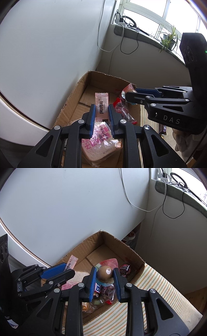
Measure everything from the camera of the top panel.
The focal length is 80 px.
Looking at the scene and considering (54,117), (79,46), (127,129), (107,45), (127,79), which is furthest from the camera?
(127,79)

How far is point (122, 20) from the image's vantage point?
46.3 centimetres

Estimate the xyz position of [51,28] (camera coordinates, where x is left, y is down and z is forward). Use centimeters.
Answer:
(6.5, -7.2, 6.6)

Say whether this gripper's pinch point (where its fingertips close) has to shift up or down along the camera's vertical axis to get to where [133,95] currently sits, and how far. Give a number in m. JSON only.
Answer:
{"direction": "up", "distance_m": 0.019}

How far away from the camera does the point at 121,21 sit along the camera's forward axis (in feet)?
1.541

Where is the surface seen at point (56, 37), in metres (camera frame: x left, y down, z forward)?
(0.065, -0.069, 0.084)

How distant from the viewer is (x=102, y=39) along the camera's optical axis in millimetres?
401

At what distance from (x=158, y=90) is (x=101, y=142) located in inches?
5.94

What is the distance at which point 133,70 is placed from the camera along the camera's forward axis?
62.4cm

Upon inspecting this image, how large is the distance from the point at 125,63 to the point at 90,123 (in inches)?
23.89

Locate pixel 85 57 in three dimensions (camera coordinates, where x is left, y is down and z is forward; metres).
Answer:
(0.054, -0.096, 0.252)

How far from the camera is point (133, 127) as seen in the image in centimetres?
6.4

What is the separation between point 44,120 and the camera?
0.105 m

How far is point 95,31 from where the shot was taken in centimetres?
24.4

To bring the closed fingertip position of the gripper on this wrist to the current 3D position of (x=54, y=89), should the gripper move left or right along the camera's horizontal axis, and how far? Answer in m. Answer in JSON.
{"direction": "left", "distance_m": 0.087}

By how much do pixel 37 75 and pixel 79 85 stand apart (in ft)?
0.426

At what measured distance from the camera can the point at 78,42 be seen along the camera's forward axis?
161mm

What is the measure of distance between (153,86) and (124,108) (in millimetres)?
671

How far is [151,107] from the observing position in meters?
0.069

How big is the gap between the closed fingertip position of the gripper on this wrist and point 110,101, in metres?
0.120

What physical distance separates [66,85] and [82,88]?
0.055 metres

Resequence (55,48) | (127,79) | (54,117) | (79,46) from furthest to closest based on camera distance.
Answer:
1. (127,79)
2. (79,46)
3. (54,117)
4. (55,48)

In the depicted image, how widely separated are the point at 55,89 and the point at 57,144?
0.358 ft

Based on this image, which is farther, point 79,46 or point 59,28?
point 79,46

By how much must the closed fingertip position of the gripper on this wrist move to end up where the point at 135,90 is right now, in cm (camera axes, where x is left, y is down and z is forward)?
(-6.7, -2.4, 1.9)

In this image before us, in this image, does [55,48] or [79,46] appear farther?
[79,46]

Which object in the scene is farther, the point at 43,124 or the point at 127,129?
the point at 43,124
